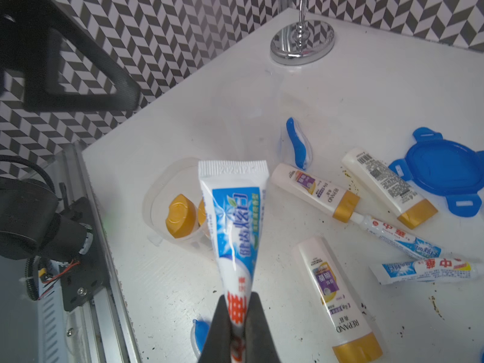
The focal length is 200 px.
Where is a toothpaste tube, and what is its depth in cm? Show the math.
Position in the image: (440, 270)
Edges: (430, 258), (431, 281)
Size in pixels = √((431 - 430)² + (281 - 258)²) = 23 px
Real size ≈ 2.4 cm
Depth = focal length · real size / size in pixels = 200 · 2.4 / 23 = 20.9 cm
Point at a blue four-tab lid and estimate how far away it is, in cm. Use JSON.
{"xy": [450, 170], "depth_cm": 26.2}
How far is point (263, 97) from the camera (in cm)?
43.7
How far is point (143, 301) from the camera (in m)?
0.280
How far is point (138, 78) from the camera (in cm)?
52.0
